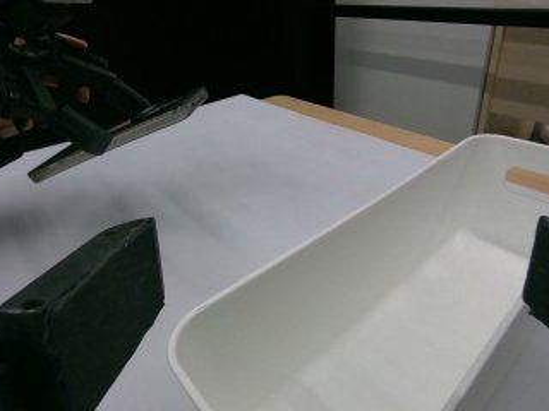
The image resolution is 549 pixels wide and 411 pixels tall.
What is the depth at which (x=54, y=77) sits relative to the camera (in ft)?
1.16

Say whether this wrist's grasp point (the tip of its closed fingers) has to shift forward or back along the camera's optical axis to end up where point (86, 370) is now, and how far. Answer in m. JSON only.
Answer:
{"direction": "back", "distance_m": 0.046}

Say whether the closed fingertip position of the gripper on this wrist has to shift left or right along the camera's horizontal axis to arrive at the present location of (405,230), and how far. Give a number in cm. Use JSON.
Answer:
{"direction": "right", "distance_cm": 7.2}

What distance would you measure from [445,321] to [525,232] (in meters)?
0.11

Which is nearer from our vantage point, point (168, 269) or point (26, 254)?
point (168, 269)

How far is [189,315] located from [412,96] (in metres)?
1.64

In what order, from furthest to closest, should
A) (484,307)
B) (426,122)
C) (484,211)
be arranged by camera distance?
(426,122) → (484,211) → (484,307)

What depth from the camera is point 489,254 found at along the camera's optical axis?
0.975 feet

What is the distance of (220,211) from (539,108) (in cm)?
133.8

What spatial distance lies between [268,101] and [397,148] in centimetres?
37.2

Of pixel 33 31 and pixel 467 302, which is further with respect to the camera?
pixel 33 31

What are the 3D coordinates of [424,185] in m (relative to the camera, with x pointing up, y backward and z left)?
(0.014, -0.248, -0.103)

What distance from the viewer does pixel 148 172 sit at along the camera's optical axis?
502mm

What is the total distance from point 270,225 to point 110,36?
0.94m

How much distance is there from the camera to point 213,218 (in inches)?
15.38

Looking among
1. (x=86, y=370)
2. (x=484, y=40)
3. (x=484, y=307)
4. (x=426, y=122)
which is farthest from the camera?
(x=426, y=122)

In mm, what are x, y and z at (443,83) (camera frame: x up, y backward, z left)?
(495, -1442, -682)

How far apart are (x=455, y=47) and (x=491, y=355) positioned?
59.89 inches

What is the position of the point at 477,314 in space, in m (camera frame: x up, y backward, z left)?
(-0.076, -0.247, -0.142)

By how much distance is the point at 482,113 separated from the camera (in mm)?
1379

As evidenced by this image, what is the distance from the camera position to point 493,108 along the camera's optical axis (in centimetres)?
135.2

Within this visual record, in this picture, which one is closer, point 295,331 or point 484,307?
point 295,331

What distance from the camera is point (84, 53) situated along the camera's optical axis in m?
0.36

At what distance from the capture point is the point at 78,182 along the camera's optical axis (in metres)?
0.49

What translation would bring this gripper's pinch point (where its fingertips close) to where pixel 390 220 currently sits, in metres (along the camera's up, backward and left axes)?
(-0.003, -0.122, -0.055)

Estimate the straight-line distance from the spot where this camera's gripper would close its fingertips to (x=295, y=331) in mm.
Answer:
114

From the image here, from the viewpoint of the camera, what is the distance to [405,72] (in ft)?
5.09
